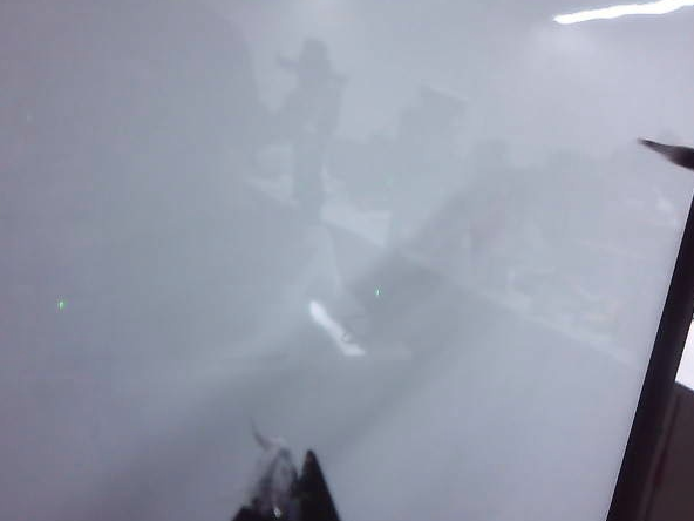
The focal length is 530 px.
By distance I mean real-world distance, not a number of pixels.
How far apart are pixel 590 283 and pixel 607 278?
0.086ft

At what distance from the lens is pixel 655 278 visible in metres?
0.61

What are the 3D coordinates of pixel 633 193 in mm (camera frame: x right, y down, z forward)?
(295, -69, 550)

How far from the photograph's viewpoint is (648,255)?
1.938 feet

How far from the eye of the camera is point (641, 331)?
0.63 m

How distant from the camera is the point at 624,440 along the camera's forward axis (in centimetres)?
67.7

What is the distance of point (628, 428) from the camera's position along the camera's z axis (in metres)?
0.68

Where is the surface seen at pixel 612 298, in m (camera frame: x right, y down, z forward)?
(0.289, 0.041, 0.583)

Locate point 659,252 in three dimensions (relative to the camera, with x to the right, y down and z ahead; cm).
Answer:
(34.9, -0.9, 59.8)

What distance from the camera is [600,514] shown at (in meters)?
0.70

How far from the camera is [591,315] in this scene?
1.882 ft

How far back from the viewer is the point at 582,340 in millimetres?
578

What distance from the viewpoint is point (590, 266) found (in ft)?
1.80
